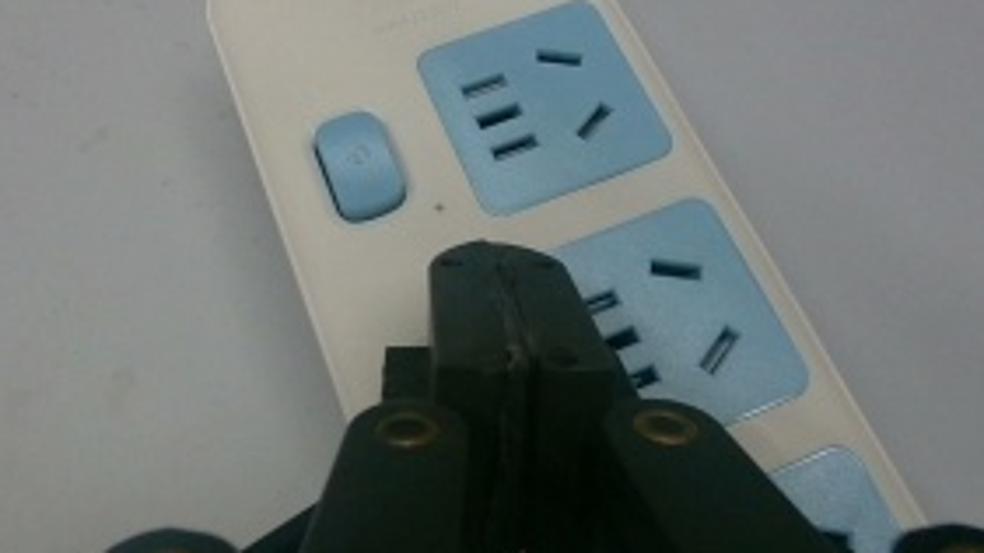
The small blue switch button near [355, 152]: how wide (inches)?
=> Approx. 0.4 in
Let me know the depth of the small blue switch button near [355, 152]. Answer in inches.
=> Approx. 4.9 in
